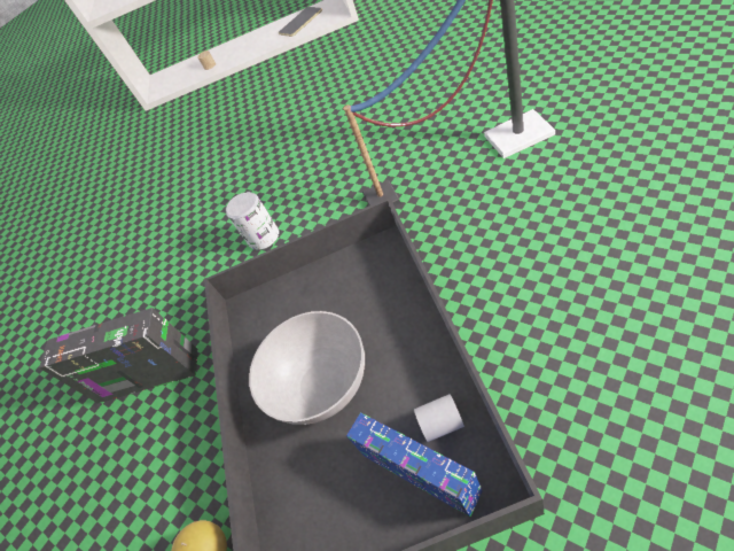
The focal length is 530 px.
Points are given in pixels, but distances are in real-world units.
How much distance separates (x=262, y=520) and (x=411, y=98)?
1.01m

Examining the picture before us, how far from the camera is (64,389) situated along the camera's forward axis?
1076 mm

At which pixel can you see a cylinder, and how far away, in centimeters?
[438,418], 75.5 centimeters

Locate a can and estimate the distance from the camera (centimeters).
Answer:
(252, 220), 108.7 centimeters

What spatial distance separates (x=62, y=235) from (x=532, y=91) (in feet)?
4.14

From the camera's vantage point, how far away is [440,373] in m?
0.85

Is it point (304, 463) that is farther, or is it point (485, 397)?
point (304, 463)

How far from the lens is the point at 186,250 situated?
1.23m

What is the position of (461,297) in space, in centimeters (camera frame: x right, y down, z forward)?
(16.7, 3.9, 92.8)

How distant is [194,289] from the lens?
1.14m

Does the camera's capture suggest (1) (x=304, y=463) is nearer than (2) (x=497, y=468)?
No

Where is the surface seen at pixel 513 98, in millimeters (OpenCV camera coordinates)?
(291, -353, 1046)

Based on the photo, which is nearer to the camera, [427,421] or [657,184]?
[427,421]

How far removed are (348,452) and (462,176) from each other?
2.006 feet

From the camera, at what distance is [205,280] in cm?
103.6

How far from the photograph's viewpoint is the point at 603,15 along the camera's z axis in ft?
4.27

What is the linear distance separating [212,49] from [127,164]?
1.794 feet

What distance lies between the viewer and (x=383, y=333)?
0.93 metres

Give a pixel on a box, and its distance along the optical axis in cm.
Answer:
(416, 464), 68.5 cm

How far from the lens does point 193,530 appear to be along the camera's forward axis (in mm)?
745
